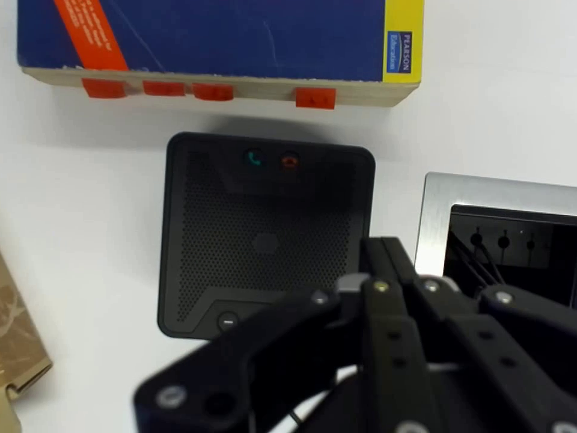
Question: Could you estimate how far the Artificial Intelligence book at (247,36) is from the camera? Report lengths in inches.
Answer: It's about 10.6 in away.

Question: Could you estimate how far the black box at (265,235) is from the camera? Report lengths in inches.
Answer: It's about 10.0 in away.

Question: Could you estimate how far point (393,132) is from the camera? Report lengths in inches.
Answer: It's about 12.7 in away.

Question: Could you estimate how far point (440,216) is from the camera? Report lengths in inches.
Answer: It's about 12.9 in away.

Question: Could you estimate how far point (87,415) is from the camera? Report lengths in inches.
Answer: It's about 13.1 in away.

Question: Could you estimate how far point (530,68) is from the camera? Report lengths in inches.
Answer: It's about 12.6 in away.

